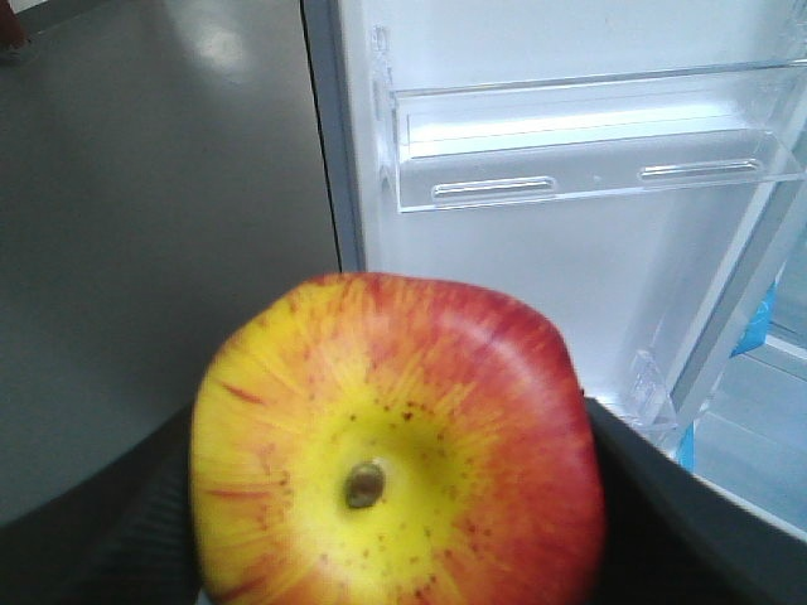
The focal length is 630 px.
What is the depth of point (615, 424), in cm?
10.2
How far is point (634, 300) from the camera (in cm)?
62.6
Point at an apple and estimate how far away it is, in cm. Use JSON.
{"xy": [394, 448], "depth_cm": 9.0}
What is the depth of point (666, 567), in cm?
7.7
